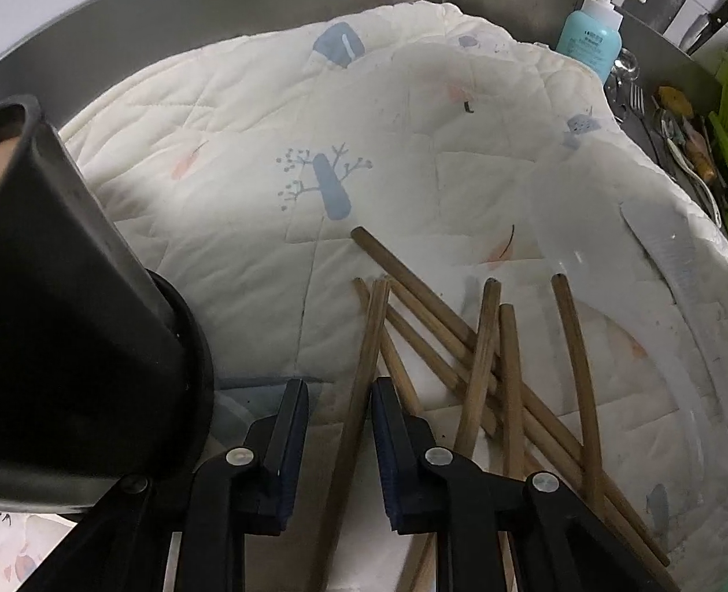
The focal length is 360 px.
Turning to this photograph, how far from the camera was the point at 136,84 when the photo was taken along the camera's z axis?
152 millimetres

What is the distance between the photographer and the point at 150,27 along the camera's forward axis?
5.43 inches

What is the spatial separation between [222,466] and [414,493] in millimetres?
43

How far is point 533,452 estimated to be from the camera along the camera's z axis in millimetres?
125

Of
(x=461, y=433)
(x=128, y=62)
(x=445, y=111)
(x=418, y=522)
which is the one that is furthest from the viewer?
(x=445, y=111)

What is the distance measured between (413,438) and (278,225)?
12.3 centimetres

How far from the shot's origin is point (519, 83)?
256mm

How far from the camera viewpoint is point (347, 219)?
0.176 metres

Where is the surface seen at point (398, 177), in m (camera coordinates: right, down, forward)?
(0.020, -0.066, 0.192)

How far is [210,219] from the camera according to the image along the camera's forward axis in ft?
0.555

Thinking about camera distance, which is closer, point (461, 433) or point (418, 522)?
point (418, 522)

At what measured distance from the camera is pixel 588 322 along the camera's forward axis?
0.520 feet

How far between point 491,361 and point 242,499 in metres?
0.105

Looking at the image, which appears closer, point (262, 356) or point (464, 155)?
point (262, 356)

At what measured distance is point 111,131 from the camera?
0.486 feet

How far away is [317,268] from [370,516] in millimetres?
107

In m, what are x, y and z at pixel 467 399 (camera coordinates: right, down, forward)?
(0.040, 0.039, 0.127)

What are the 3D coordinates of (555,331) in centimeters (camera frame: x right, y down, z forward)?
(9.4, 1.7, 15.5)

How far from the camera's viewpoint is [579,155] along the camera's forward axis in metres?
0.220

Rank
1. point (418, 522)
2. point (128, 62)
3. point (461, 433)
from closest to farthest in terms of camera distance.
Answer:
point (418, 522), point (461, 433), point (128, 62)

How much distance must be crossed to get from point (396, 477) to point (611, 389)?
0.446 feet

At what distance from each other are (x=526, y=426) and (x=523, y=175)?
155 millimetres

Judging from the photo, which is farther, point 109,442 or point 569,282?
point 569,282
